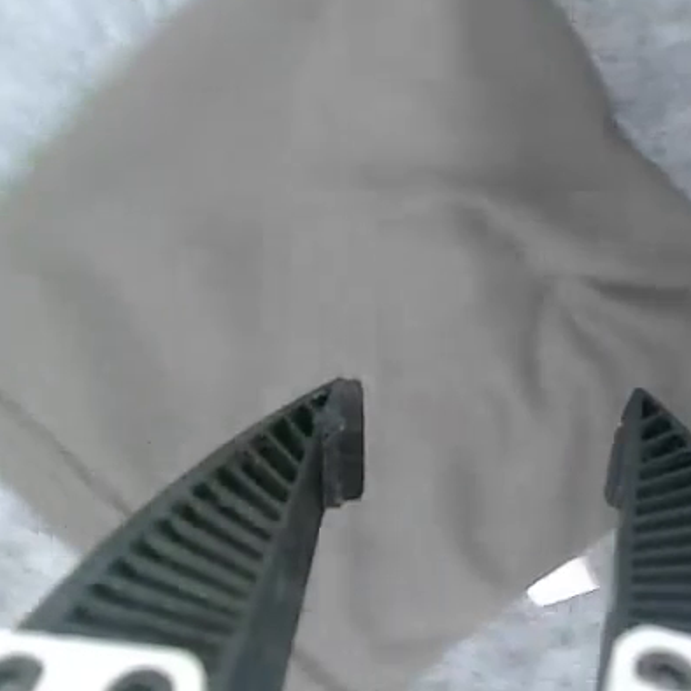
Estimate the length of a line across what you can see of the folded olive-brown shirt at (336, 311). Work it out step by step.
True size ≈ 18.0 cm
Edges: (119, 67), (559, 563)
Apparent size = √((559 - 119)² + (563 - 67)²) = 663 px
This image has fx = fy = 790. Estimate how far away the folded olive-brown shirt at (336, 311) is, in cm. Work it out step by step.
Distance from the camera = focal length · true size / apparent size = 790 · 18.0 / 663 = 21.4 cm
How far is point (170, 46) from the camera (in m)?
0.201
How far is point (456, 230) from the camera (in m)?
0.209
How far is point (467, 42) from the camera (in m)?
0.198
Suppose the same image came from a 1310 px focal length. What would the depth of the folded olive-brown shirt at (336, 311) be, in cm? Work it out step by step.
Distance from the camera = focal length · true size / apparent size = 1310 · 18.0 / 663 = 35.6 cm
